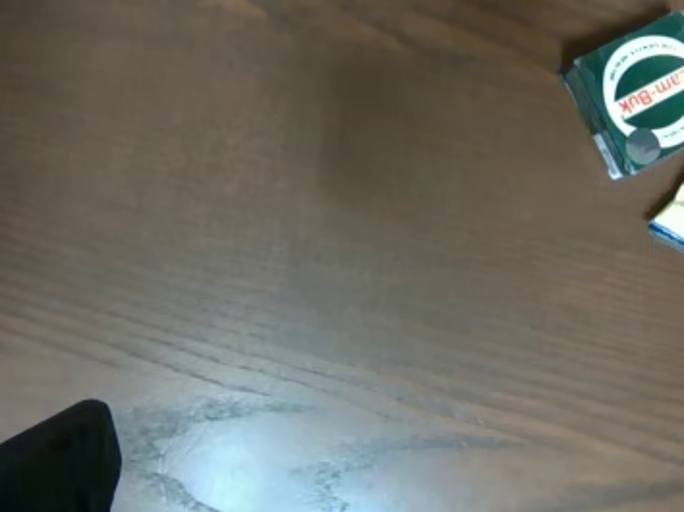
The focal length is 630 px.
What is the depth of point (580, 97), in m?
0.32
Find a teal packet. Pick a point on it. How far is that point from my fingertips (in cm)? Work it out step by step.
Where the fingertips would meet: pixel (405, 438), depth ≈ 9.5 cm
Teal packet: pixel (642, 82), depth ≈ 30.4 cm
Forward = object depth − fingertip depth = 30.4 − 9.5 = 20.9 cm
Right of the fingertips ≈ 11.3 cm
Down from the fingertips ≈ -9.9 cm
Distance = √(forward² + right² + down²) = √(20.9² + 11.3² + (-9.9)²) = 25.7 cm
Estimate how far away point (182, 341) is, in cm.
29.4
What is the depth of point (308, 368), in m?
0.30
